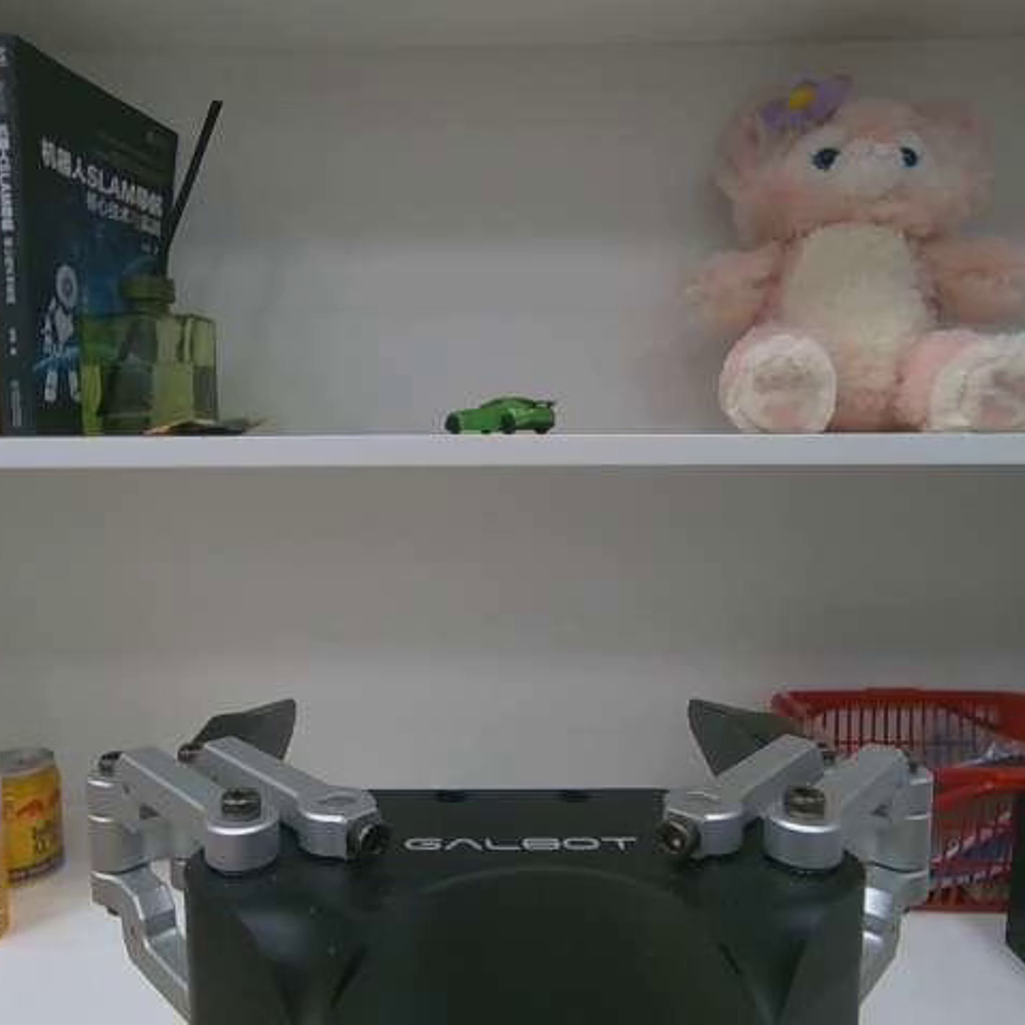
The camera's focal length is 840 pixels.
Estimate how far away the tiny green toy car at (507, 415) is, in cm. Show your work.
Real size ≈ 7.7 cm
Opposite edges: (448, 415), (555, 415)
Size in pixels = 555 − 448 = 107 px
Distance = focal length × real size ÷ size in pixels = 840 × 7.7 ÷ 107 = 60.4 cm
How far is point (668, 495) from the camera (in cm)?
73.8
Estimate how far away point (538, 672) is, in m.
0.759
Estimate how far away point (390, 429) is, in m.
0.735
